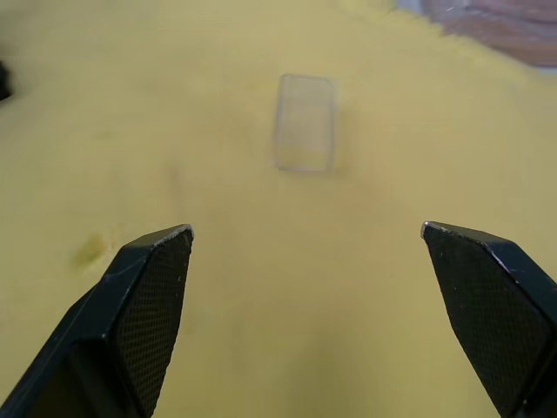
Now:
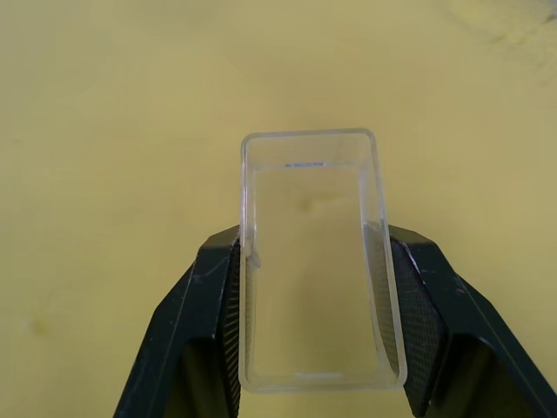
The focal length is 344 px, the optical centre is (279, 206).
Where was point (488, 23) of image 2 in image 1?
[358, 12]
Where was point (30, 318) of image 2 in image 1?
[92, 128]
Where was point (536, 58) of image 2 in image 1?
[383, 30]
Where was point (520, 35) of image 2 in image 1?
[375, 19]
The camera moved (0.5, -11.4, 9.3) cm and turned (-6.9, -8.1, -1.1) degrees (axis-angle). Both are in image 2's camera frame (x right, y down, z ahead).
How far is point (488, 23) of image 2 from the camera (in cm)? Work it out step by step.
Match in image 1: (358, 12)
Lens distortion: small
Corrected for the turn = (358, 12) rotated by (6.9, 8.1, 1.1) degrees = (425, -56)
Disparity in y = -56 - 23 = -79 px
Pixels from centre = -56 - 206 = -262 px
Depth = (focal length · move down - pixels from centre · move ahead) / disparity = (344 · (-11.4) - (-262) · 9.3) / (-79) = (-3921.6 - (-2436.6)) / (-79) = -1485 / (-79) = 18.8 cm
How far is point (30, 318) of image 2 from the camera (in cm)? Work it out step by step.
Match in image 1: (92, 128)
Lens distortion: small
Corrected for the turn = (92, 128) rotated by (6.9, 8.1, 1.1) degrees = (148, 86)
Disparity in y = 86 - 318 = -232 px
Pixels from centre = 86 - 206 = -120 px
Depth = (focal length · move down - pixels from centre · move ahead) / disparity = (344 · (-11.4) - (-120) · 9.3) / (-232) = (-3921.6 - (-1116)) / (-232) = -2805.6 / (-232) = 12.1 cm
